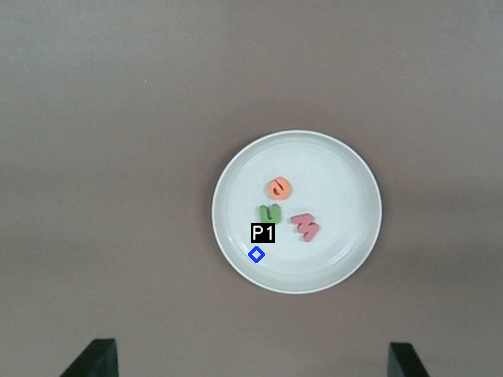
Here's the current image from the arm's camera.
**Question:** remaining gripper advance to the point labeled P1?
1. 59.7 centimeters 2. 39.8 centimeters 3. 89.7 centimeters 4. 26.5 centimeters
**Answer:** 2

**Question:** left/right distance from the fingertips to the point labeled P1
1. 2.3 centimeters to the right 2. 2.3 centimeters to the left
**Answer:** 2

